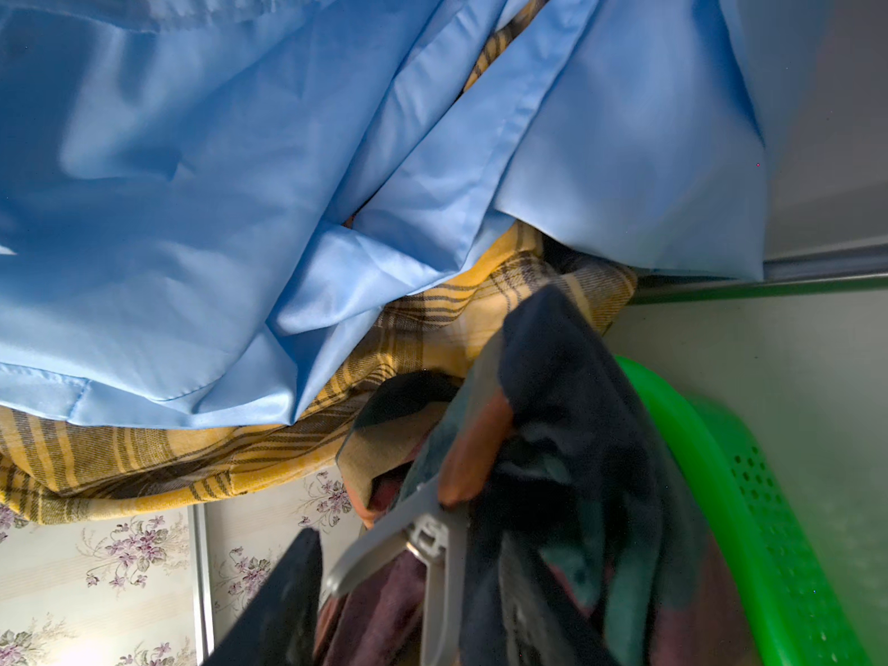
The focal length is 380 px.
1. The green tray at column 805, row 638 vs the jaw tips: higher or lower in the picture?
lower
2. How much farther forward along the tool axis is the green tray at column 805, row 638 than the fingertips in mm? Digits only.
8
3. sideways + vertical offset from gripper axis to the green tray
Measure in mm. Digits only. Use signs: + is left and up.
-131, -52
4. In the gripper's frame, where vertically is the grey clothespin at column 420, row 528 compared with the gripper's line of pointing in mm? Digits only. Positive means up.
6
